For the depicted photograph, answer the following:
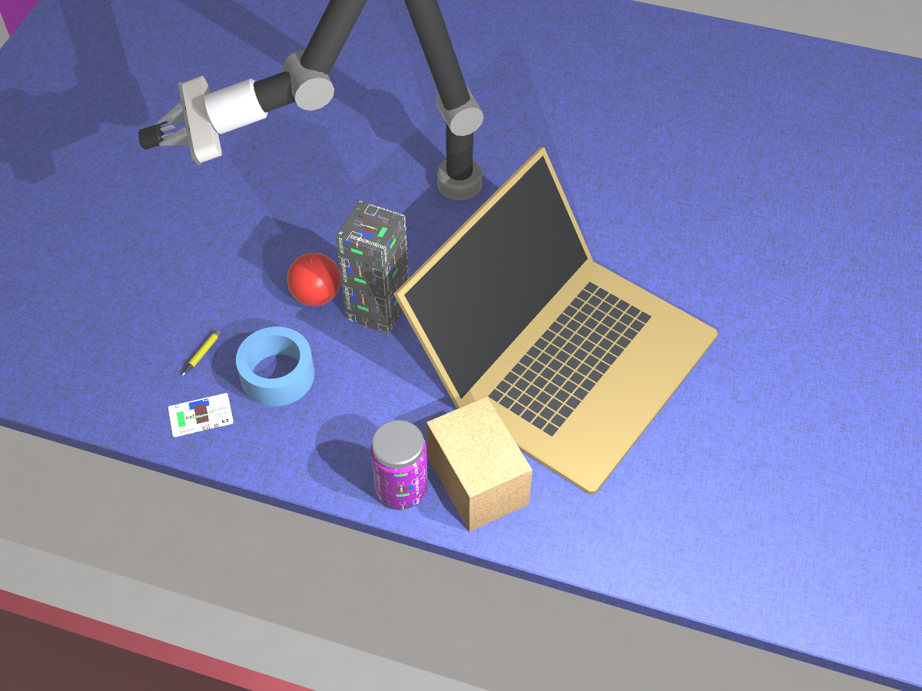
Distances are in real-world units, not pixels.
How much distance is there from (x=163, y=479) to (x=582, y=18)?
129.0cm

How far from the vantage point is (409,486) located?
61.37 inches

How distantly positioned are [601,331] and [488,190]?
1.112 ft

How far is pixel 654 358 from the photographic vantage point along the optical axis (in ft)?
5.72

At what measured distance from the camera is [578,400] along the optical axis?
169.8 cm

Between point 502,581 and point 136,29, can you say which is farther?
point 502,581

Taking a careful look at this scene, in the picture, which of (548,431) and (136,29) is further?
(136,29)

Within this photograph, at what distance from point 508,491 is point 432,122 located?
2.509 feet

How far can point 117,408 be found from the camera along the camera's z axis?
5.598 ft

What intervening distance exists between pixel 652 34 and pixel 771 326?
0.68 meters

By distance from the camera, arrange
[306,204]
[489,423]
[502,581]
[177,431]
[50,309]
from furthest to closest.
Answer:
[502,581] → [306,204] → [50,309] → [177,431] → [489,423]

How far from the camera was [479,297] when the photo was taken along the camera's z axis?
168.9 cm

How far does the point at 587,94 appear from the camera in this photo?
208.6cm

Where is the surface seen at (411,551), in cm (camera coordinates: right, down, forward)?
(-10.2, 42.5, 245.1)

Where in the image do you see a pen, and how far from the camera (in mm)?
(202,351), 1752 mm

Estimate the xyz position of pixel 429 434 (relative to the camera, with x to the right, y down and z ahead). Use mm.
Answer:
(-42, 119, 1589)

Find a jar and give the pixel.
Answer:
(399, 464)

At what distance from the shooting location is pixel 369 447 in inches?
65.68

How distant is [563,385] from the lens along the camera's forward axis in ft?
5.63
